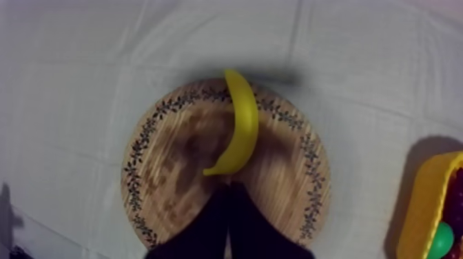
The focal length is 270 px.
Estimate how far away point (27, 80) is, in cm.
42.8
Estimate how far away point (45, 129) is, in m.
0.42
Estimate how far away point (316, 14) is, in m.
0.38
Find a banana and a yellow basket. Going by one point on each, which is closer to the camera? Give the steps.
Banana: at (233, 158), depth ≈ 34.6 cm
Yellow basket: at (436, 173), depth ≈ 27.3 cm
Depths: 27.3 < 34.6
Closer to the camera: yellow basket
